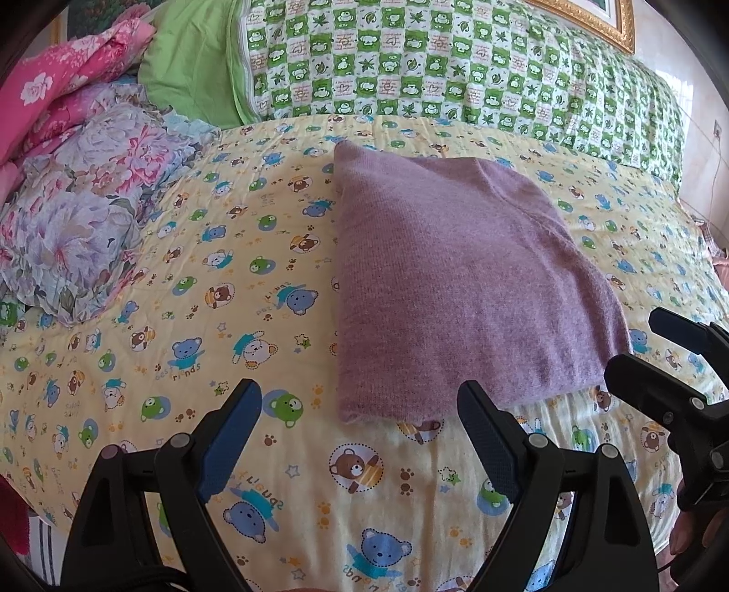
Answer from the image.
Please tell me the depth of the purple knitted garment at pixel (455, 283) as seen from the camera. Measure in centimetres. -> ~17.2 centimetres
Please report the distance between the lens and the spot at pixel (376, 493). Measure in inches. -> ~5.3 inches
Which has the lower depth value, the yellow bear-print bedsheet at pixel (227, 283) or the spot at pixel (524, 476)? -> the spot at pixel (524, 476)
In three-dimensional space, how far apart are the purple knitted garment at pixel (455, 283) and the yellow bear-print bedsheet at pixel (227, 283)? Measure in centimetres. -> ~20.5 centimetres
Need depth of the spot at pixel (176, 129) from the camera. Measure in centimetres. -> ~38.4 centimetres
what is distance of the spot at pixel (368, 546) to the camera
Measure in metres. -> ~0.113 metres
